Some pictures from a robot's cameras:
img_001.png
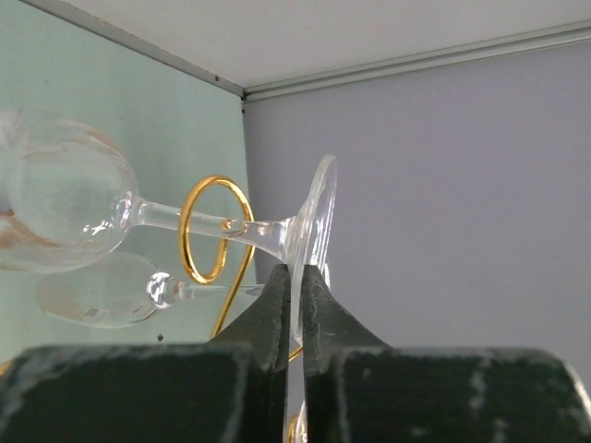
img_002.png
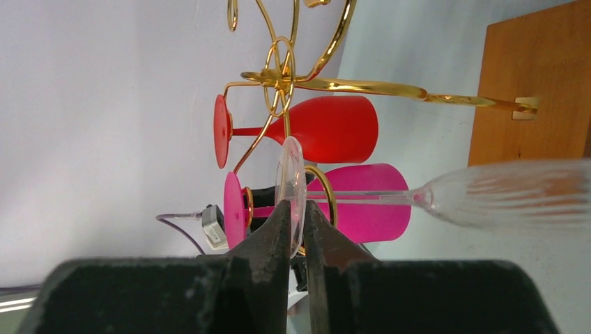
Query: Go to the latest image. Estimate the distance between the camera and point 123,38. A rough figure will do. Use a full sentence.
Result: Point 123,38 sits 57 centimetres from the camera.
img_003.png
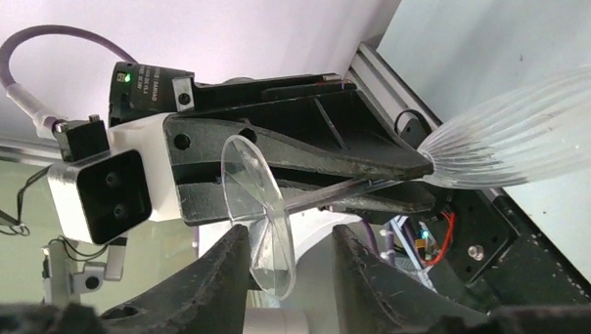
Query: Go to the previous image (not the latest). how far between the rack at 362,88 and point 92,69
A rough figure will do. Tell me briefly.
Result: Straight-line distance, the rack at 362,88 to point 92,69: 58 centimetres.
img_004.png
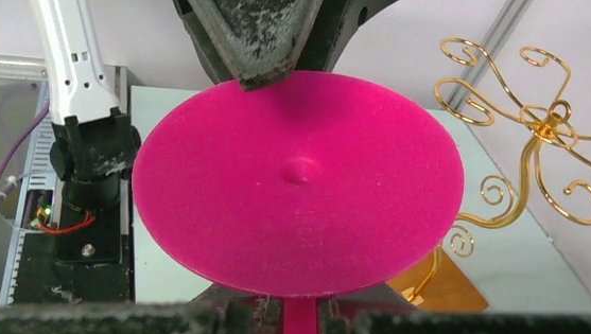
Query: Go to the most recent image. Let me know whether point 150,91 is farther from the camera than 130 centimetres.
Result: No.
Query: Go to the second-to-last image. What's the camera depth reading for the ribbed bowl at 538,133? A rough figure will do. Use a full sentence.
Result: The distance from the camera to the ribbed bowl at 538,133 is 20 centimetres.
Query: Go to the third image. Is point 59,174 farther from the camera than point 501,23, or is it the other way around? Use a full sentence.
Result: Seen from the camera, of point 59,174 and point 501,23 the further one is point 501,23.
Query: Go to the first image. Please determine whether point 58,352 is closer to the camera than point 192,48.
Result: Yes.
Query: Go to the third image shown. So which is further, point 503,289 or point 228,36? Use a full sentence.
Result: Seen from the camera, of point 503,289 and point 228,36 the further one is point 228,36.
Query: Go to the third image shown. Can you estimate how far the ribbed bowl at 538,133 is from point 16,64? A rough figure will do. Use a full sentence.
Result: The direct distance between point 16,64 and the ribbed bowl at 538,133 works out to 63 centimetres.
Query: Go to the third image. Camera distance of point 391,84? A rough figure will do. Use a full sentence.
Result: The range from the camera to point 391,84 is 57 centimetres.
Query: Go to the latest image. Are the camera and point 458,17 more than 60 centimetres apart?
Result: Yes.
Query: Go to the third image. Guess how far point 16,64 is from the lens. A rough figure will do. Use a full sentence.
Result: The distance from the camera to point 16,64 is 57 centimetres.
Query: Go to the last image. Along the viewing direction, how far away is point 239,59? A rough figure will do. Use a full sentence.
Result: From the lens, point 239,59 is about 11 centimetres away.
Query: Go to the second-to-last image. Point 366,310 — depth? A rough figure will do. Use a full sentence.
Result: The distance between the camera and point 366,310 comes out to 9 centimetres.
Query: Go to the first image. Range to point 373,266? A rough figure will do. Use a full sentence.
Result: The range from the camera to point 373,266 is 88 centimetres.
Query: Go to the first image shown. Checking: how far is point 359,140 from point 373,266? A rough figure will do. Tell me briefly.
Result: Straight-line distance, point 359,140 to point 373,266: 28 centimetres.
